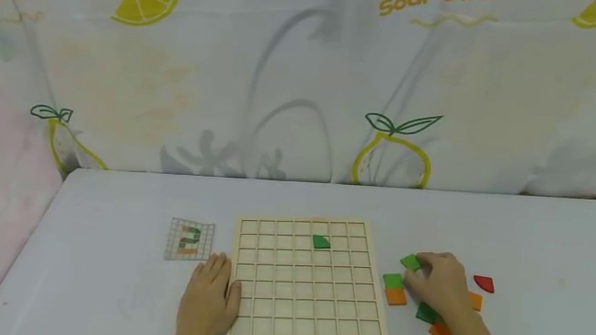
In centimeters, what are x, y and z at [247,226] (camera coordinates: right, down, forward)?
(-8.1, 10.4, 69.3)

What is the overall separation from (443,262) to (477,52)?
313 mm

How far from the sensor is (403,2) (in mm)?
541

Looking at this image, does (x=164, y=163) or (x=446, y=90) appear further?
(x=164, y=163)

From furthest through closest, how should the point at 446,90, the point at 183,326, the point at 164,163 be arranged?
the point at 164,163, the point at 446,90, the point at 183,326

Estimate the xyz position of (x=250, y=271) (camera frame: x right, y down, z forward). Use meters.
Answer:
(-0.070, 0.169, 0.637)

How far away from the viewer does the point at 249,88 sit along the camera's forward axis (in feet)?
2.104

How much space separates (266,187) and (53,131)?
39.7 centimetres

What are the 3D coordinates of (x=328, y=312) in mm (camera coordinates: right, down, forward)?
(40, 217, 599)

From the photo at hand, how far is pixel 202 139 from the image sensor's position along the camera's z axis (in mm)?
723

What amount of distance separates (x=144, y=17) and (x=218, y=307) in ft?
1.421

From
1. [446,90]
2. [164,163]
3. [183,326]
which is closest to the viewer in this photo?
[183,326]

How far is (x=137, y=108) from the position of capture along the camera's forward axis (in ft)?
2.218

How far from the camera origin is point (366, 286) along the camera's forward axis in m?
0.628

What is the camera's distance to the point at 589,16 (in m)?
0.537

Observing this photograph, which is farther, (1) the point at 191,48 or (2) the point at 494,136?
(2) the point at 494,136

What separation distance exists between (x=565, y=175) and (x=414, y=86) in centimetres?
32.7

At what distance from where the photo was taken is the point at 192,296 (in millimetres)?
569

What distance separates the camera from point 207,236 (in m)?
0.682

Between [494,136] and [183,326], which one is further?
[494,136]

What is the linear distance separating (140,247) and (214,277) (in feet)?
0.446

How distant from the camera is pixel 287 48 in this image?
58.9 cm

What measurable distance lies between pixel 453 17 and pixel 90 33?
0.483m
